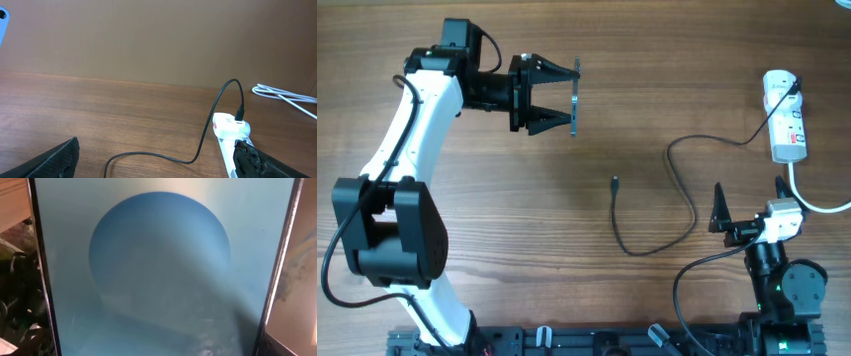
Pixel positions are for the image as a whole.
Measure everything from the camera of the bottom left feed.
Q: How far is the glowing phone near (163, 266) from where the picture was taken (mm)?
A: 77 mm
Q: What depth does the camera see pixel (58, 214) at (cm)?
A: 7 cm
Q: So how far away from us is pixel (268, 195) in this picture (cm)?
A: 7 cm
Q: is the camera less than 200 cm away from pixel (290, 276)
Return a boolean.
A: false
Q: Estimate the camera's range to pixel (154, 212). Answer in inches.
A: 3 in
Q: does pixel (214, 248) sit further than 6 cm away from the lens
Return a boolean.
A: true
